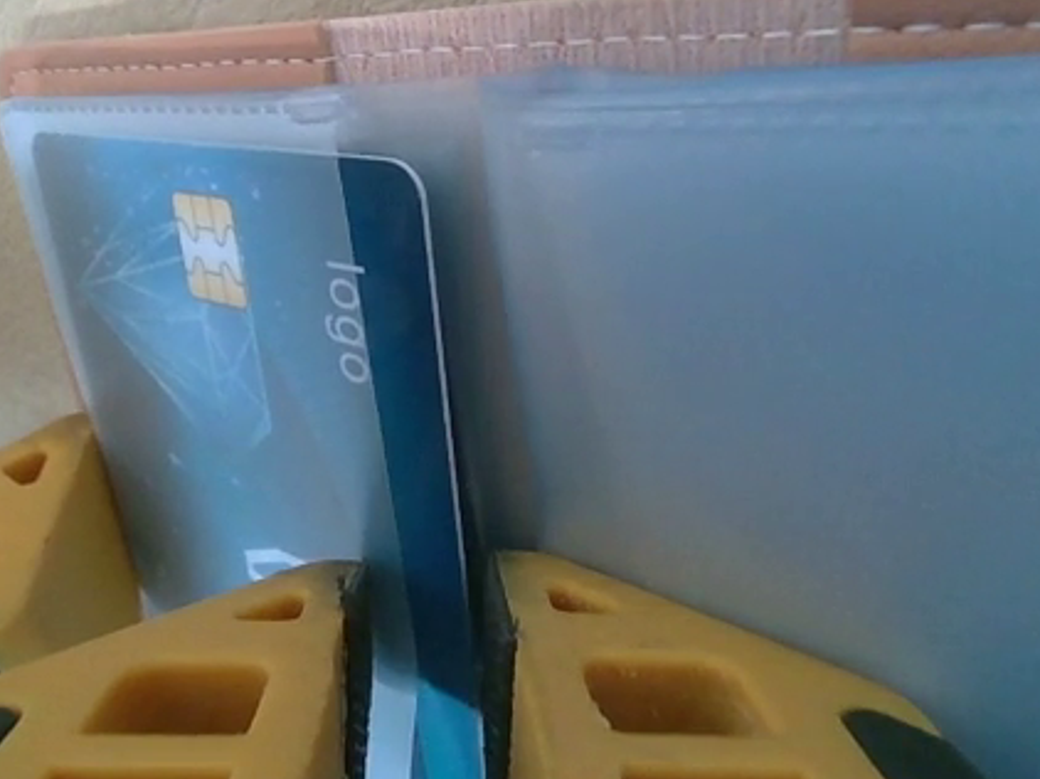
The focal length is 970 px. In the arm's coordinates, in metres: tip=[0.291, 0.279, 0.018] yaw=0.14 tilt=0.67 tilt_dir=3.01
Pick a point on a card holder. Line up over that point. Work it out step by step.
Card holder: at (824, 403)
Spot straight below the gripper: (430, 598)
Gap right in the picture ≈ 0.034 m
Gap up in the picture ≈ 0.031 m
Picture right, in the arm's axes = (cos(yaw), sin(yaw)) = (cos(0.14), sin(0.14)) = (0.990, 0.140)
Picture up, in the arm's axes = (-sin(yaw), cos(yaw)) = (-0.140, 0.990)
Move = gap right · picture right + gap up · picture up = 0.034 · (0.990, 0.140) + 0.031 · (-0.140, 0.990) = (0.029, 0.035) m
Goal = tip + move = (0.291, 0.279) + (0.029, 0.035) = (0.320, 0.314) m
Distance to move = √(0.029² + 0.035²) = 0.045 m
Already lined up (within 0.02 m)? 0.045 ≥ 0.02, so no
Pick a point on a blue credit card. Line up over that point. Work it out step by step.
Blue credit card: at (269, 378)
Spot straight below the gripper: (430, 598)
Gap right in the picture ≈ -0.015 m
Gap up in the picture ≈ 0.020 m
Picture right, in the arm's axes = (cos(yaw), sin(yaw)) = (cos(0.14), sin(0.14)) = (0.990, 0.140)
Picture up, in the arm's axes = (-sin(yaw), cos(yaw)) = (-0.140, 0.990)
Move = gap right · picture right + gap up · picture up = -0.015 · (0.990, 0.140) + 0.020 · (-0.140, 0.990) = (-0.018, 0.018) m
Goal = tip + move = (0.291, 0.279) + (-0.018, 0.018) = (0.273, 0.297) m
Distance to move = √((-0.018)² + 0.018²) = 0.025 m
Already lined up (within 0.02 m)? 0.025 ≥ 0.02, so no
